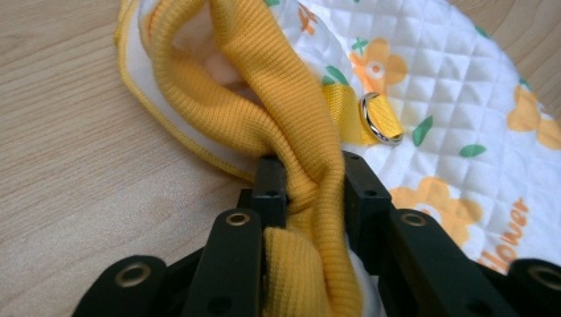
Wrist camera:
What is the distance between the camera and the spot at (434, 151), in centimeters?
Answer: Depth: 11.9 cm.
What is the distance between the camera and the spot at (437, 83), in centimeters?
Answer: Depth: 12.0 cm.
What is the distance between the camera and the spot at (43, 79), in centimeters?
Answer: Depth: 12.3 cm.
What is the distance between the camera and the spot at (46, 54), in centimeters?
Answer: Depth: 12.9 cm.
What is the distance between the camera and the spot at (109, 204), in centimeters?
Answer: Depth: 10.5 cm.
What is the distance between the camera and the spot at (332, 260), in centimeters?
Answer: Depth: 7.8 cm.
